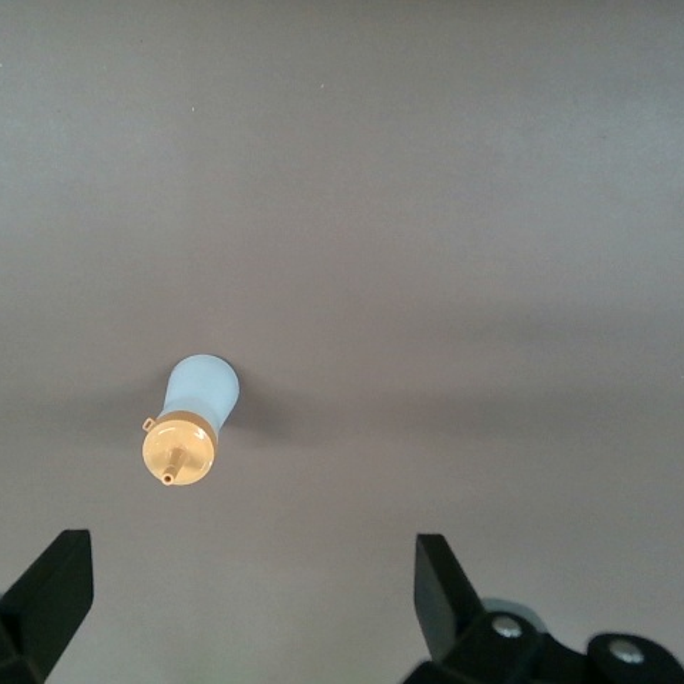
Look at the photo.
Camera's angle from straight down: 14 deg
